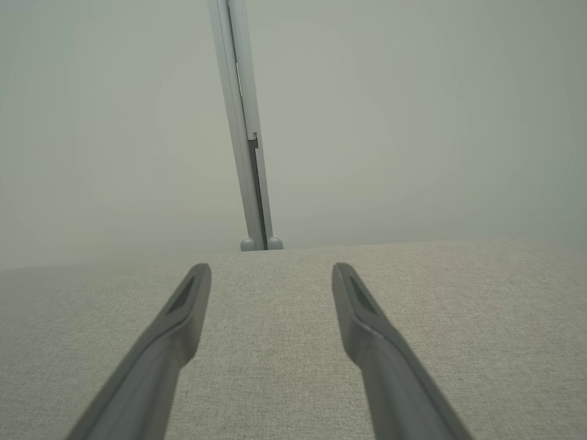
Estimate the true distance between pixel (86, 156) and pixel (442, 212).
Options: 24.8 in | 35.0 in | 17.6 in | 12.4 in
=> 35.0 in
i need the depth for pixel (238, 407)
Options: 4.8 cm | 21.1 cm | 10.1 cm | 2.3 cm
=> 21.1 cm
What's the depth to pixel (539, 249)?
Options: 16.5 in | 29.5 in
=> 16.5 in
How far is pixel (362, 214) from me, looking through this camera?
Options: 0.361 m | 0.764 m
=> 0.764 m
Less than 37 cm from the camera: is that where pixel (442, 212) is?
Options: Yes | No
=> No
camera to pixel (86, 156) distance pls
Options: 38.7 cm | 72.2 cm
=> 72.2 cm
